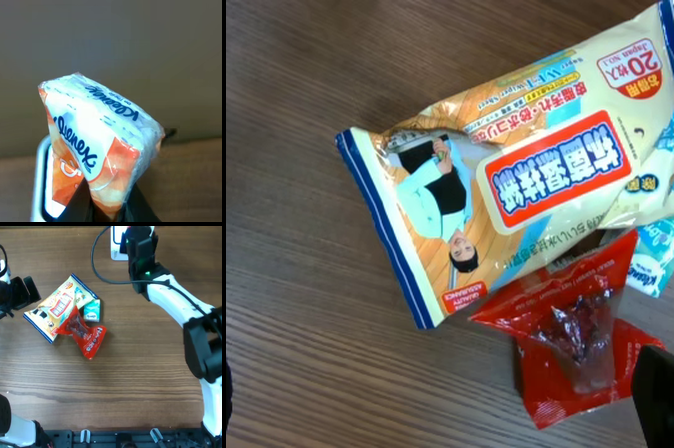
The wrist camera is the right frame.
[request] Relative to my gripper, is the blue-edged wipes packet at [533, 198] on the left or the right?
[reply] Pretty sure it's right.
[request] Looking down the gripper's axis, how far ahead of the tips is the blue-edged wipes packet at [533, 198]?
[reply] 16.1 centimetres in the pointing direction.
